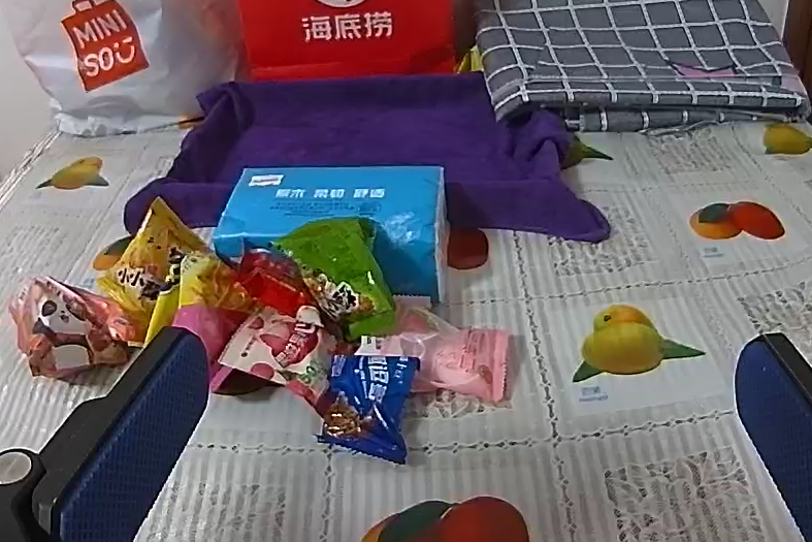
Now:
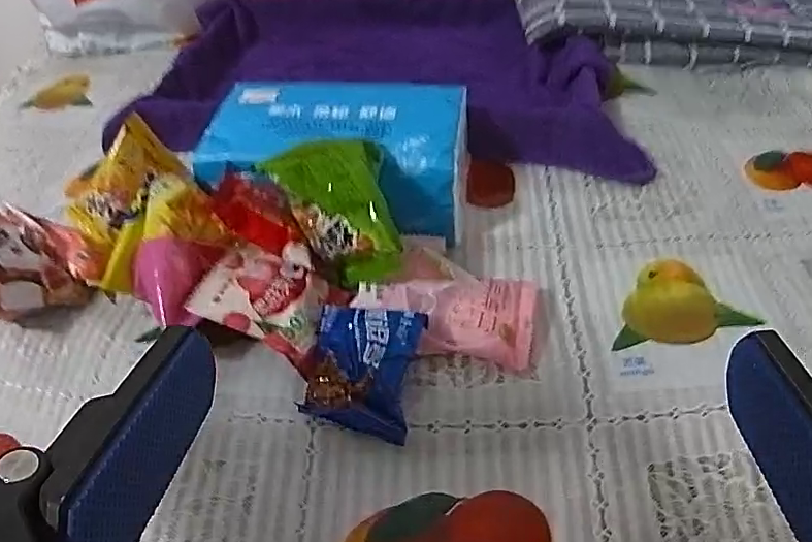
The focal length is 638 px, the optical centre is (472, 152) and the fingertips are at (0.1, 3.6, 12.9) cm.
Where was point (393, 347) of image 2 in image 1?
[392, 386]
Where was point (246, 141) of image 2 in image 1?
[258, 221]
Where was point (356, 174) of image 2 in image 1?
[354, 248]
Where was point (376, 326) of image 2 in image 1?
[377, 370]
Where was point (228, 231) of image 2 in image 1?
[250, 298]
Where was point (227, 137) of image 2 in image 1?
[241, 218]
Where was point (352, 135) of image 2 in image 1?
[349, 214]
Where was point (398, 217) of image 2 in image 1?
[391, 281]
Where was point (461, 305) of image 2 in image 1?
[445, 350]
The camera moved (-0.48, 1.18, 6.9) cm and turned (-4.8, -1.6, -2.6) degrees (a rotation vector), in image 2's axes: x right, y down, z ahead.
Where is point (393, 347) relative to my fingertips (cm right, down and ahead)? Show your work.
Same point in image 1: (392, 386)
Lens distortion: too large to triangulate
Depth by eye ≈ 27.0 cm
Right of the camera ≈ -3.5 cm
Down from the camera ≈ 8.6 cm
Offset = (right, down, depth) − fingertips = (-3.5, 8.6, 27.0) − (0.1, 3.6, 12.9) = (-3.6, 5.0, 14.1) cm
Between the fingers? no
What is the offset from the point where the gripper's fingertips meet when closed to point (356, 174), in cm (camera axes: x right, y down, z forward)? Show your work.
Same point in image 1: (354, 248)
Lens distortion: too large to triangulate
Depth by eye ≈ 29.6 cm
Right of the camera = (x − centre x) × depth / focal length = (356 − 472) × 29.6 / 638 = -5.4 cm
Down from the camera = (y − centre y) × depth / focal length = (174 − 152) × 29.6 / 638 = 1.0 cm
Offset = (right, down, depth) − fingertips = (-5.4, 1.0, 29.6) − (0.1, 3.6, 12.9) = (-5.5, -2.6, 16.7) cm
Between the fingers? no
